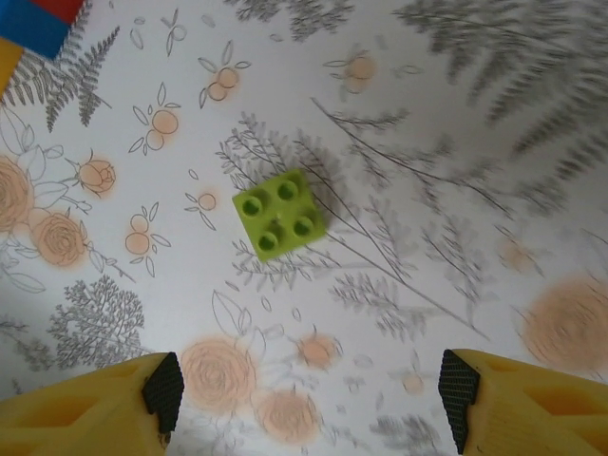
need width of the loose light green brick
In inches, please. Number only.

1.2

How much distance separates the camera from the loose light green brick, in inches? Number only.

6.1

